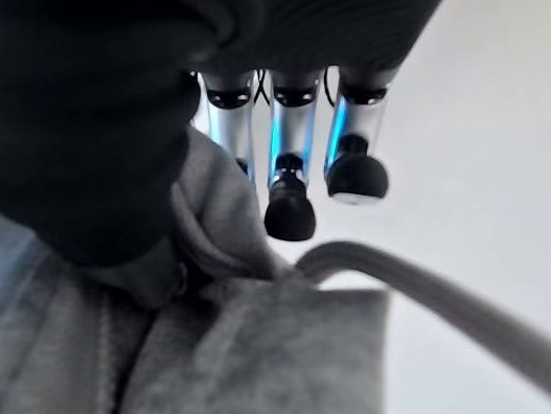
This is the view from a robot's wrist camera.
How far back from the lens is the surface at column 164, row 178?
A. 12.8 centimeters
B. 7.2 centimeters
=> B.
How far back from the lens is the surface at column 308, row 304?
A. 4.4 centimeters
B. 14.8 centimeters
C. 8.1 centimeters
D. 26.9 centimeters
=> C.
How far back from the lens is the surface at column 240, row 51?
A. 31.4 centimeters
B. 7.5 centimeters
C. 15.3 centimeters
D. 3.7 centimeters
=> B.
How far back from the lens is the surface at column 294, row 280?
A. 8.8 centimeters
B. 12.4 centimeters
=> A.
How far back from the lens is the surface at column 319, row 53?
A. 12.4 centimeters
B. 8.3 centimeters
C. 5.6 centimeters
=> B.
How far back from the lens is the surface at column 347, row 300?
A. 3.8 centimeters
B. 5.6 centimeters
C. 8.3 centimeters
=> C.
